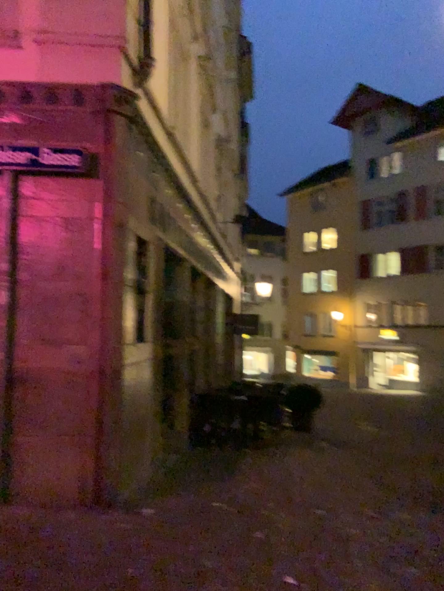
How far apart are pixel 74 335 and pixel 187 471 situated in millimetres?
1701

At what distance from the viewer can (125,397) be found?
4.02 m

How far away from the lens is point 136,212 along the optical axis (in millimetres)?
4242

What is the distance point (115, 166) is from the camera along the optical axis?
4168 millimetres

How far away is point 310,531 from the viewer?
360cm

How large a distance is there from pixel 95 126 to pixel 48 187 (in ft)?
2.11

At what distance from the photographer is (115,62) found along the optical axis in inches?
169

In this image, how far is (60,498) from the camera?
3.81m

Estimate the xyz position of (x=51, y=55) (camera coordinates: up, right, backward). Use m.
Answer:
(1.99, -1.45, -4.18)

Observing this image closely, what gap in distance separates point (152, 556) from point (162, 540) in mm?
319

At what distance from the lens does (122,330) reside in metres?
4.04

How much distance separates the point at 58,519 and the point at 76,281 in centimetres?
178

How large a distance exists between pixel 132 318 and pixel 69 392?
30.2 inches

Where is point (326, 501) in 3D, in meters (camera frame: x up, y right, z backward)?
(-1.75, 0.86, -4.05)

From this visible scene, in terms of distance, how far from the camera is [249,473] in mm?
4605

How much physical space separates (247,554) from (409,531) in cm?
138

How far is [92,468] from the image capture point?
3.92 m

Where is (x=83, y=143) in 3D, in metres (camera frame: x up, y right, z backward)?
(1.21, -1.14, -4.08)
